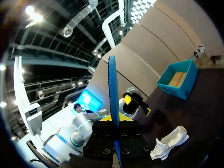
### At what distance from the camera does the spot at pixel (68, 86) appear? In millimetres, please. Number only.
5253

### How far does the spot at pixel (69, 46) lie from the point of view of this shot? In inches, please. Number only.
128.5

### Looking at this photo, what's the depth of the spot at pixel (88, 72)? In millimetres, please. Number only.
6171

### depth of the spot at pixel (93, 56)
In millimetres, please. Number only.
5968

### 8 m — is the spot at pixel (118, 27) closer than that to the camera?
yes

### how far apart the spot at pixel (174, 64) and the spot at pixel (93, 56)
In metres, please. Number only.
6.476

